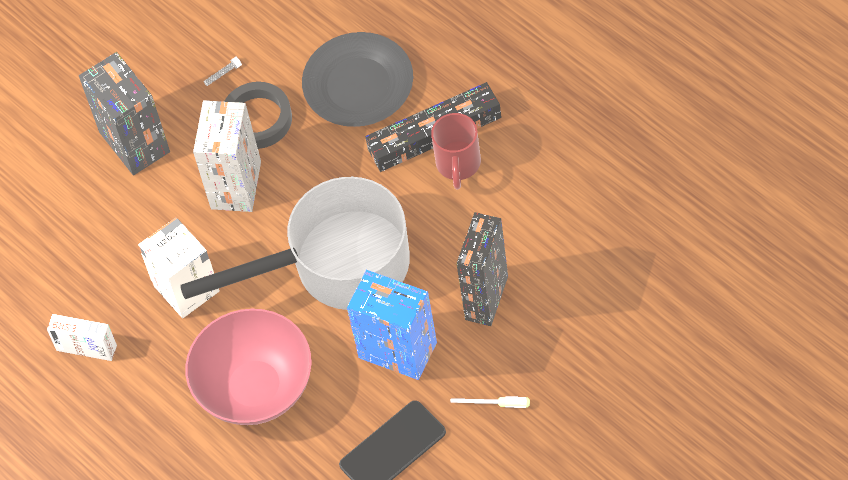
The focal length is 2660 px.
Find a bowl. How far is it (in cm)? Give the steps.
Location: (248, 366)
Endpoints: (185, 367), (310, 367)
Size in the image = 310 - 185 = 125 px
Physical size: about 17.6 cm
Distance from the camera = focal length * physical size / size in the image = 2660 * 17.6 / 125 = 374.5 cm
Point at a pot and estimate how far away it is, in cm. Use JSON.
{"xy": [332, 242], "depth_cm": 389.2}
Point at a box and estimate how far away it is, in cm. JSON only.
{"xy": [392, 324], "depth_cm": 364.7}
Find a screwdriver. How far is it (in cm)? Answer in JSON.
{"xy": [500, 401], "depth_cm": 373.2}
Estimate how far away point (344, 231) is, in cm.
390.0
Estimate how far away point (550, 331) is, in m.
3.79
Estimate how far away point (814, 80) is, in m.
3.96
